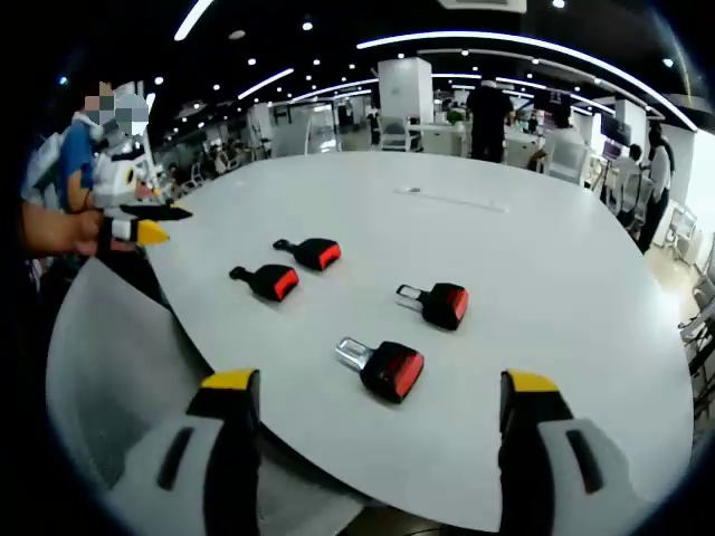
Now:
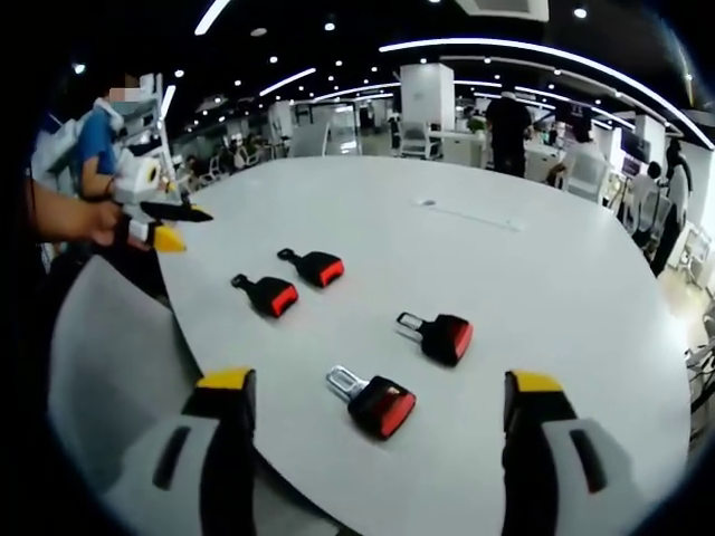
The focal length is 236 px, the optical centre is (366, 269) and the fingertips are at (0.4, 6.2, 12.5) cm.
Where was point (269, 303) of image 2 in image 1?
[271, 288]
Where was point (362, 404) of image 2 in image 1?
[373, 370]
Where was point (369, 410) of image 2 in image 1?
[380, 375]
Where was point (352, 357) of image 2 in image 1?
[358, 328]
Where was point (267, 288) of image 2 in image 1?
[267, 275]
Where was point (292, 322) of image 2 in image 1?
[294, 304]
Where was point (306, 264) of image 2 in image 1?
[303, 250]
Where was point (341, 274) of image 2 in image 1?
[338, 256]
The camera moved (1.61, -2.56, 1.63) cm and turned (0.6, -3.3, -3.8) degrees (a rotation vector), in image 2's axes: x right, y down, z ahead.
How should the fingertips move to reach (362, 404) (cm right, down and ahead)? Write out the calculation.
In image 1: (373, 370)
Lens distortion: too large to triangulate
Depth by eye ≈ 18.1 cm
Right of the camera ≈ -0.4 cm
Down from the camera ≈ 11.8 cm
From the fingertips = (right, down, depth) − fingertips = (-0.4, 11.8, 18.1) − (0.4, 6.2, 12.5) = (-0.8, 5.6, 5.6) cm
Between the fingers? no
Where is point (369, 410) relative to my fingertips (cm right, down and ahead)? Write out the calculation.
In image 1: (380, 375)
Lens distortion: too large to triangulate
Depth by eye ≈ 17.5 cm
Right of the camera ≈ 0.2 cm
Down from the camera ≈ 12.0 cm
From the fingertips = (right, down, depth) − fingertips = (0.2, 12.0, 17.5) − (0.4, 6.2, 12.5) = (-0.2, 5.8, 5.0) cm
Between the fingers? no
